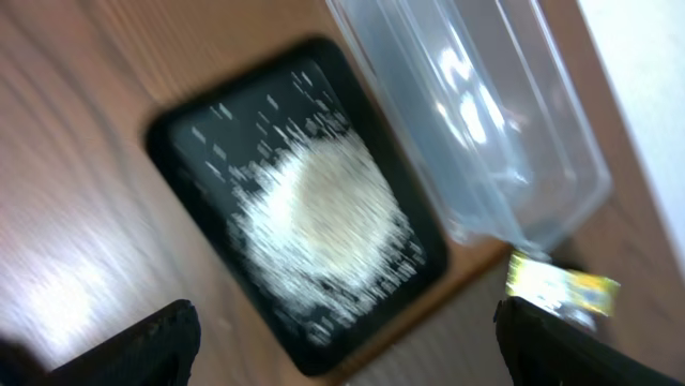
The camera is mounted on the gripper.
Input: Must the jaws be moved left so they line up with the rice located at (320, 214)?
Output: Yes
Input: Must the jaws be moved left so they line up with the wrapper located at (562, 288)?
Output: No
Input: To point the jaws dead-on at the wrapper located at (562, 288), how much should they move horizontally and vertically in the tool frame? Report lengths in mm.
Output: Right: 258 mm and down: 210 mm
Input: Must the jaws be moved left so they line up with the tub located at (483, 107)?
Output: No
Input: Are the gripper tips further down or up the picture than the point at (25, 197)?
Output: Down
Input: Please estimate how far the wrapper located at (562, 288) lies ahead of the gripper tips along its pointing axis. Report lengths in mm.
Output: 248 mm
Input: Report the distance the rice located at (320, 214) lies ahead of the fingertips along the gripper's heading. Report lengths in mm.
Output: 232 mm
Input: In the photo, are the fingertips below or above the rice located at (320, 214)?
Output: Below
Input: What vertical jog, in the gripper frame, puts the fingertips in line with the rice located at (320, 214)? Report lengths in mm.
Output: Down: 100 mm
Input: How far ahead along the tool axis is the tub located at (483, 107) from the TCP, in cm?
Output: 33.8 cm
